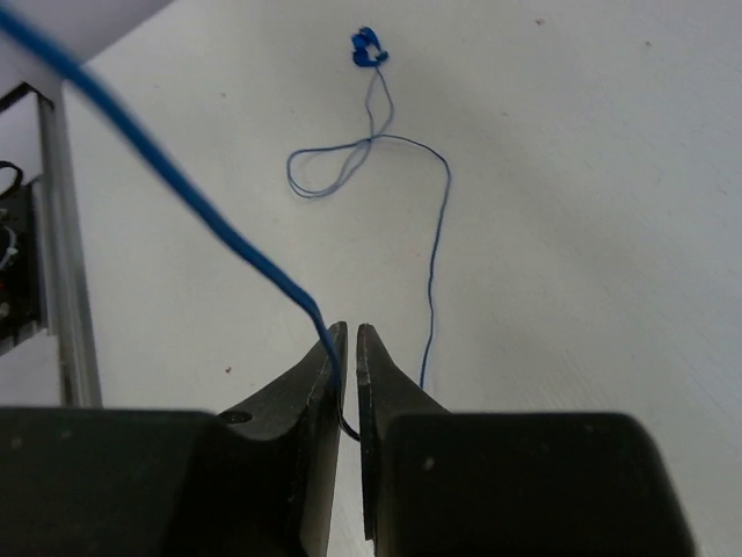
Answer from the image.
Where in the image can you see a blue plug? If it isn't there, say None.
(369, 48)

